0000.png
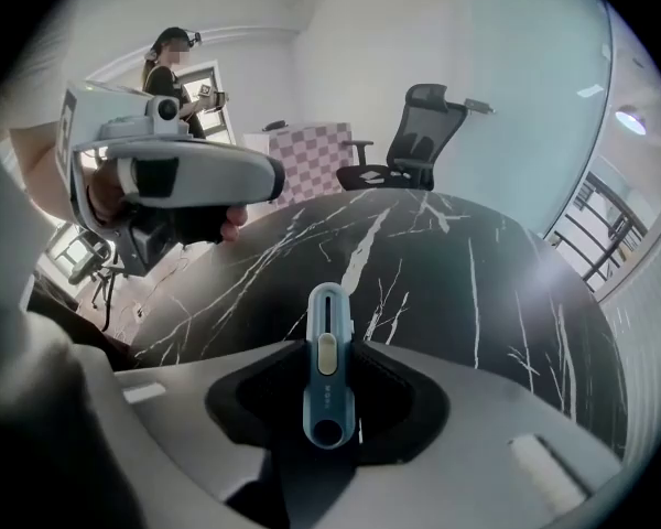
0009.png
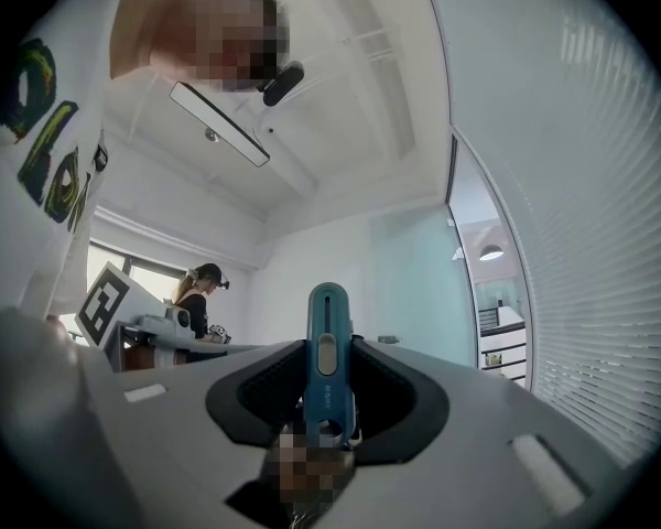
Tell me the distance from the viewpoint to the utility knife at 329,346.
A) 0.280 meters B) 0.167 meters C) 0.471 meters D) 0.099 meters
D
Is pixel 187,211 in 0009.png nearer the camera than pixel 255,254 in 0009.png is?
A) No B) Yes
B
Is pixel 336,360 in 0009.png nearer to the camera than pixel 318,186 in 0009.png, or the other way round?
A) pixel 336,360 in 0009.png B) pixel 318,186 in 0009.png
A
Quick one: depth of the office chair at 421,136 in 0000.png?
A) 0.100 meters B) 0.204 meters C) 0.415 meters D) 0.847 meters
D
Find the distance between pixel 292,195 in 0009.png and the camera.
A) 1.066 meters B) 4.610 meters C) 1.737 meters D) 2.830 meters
D
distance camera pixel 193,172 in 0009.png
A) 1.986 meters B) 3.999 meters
A
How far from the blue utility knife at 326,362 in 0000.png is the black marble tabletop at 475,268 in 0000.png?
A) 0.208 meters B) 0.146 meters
A
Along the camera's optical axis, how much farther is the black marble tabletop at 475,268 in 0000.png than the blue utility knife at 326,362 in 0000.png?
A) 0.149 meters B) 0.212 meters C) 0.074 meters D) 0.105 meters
C
